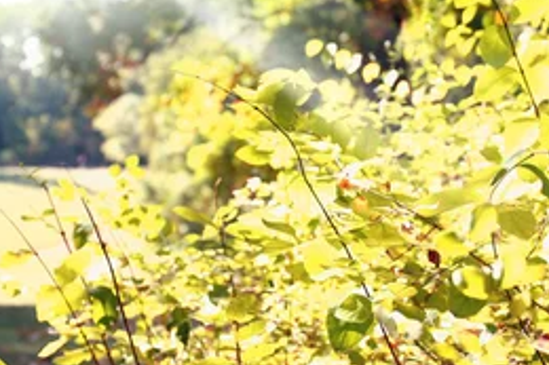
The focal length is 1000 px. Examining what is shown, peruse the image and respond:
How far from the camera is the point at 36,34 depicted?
1490 centimetres

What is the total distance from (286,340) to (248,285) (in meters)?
0.74

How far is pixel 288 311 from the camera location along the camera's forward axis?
2.90 metres

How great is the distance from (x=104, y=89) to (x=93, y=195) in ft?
41.4

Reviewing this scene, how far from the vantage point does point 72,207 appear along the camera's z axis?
3457 millimetres

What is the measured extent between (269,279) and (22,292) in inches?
31.7

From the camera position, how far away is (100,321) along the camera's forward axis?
7.24 feet

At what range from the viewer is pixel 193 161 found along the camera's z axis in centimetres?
245

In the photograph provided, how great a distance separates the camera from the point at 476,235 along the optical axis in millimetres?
1281

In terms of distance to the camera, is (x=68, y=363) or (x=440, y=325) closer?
(x=440, y=325)

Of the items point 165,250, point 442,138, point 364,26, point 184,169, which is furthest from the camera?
point 184,169

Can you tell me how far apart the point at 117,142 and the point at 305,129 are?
30.2 meters

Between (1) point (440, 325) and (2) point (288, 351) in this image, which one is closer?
(1) point (440, 325)

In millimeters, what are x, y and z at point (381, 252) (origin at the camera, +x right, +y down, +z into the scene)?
(214, 140, 2008)

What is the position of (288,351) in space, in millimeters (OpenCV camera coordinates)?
(37, 458, 2710)

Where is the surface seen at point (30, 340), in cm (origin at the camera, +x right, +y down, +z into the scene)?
(-354, 230, 1455)

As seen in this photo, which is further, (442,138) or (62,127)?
(62,127)

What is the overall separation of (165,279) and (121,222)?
57 cm

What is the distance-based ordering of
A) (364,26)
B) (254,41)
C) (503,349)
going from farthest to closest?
1. (254,41)
2. (364,26)
3. (503,349)

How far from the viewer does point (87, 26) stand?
14778mm

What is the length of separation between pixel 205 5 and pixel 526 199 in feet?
43.6

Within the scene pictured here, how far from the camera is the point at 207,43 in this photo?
18.8 m

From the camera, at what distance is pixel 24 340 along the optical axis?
1454cm
